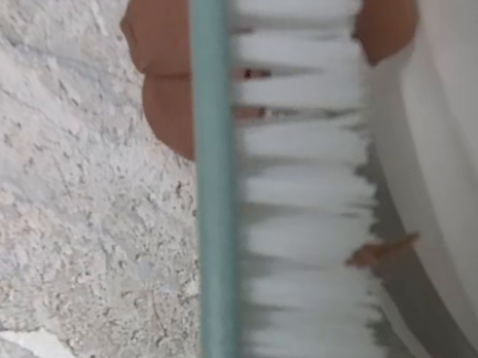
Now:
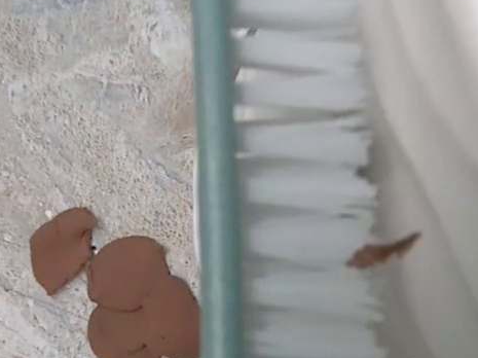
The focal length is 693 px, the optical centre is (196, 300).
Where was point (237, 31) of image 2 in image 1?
moved
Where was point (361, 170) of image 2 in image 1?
moved
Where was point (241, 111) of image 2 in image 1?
moved
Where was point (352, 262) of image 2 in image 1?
moved
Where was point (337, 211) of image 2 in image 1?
moved
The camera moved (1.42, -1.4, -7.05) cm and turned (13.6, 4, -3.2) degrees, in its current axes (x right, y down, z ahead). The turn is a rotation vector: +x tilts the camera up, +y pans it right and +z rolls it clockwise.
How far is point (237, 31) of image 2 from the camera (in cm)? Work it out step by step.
Same point in image 1: it moved, so can't triangulate
Estimated depth: about 8.8 cm
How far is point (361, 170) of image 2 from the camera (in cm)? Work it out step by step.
Same point in image 1: it moved, so can't triangulate
Estimated depth: about 8.9 cm
